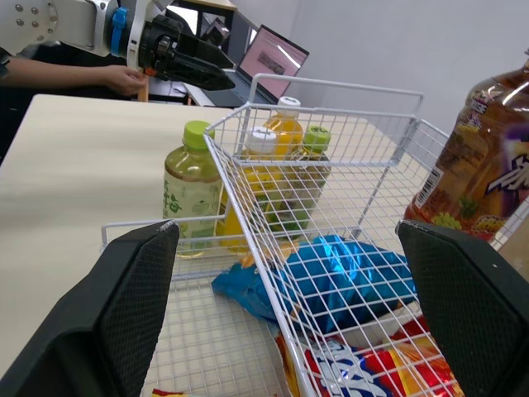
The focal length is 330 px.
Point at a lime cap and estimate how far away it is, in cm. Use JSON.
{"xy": [316, 138], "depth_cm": 34.7}
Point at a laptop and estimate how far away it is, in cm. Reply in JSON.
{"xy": [270, 54], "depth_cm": 116.1}
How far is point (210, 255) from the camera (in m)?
0.366
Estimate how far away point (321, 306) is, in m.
0.246
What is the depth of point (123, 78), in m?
0.945
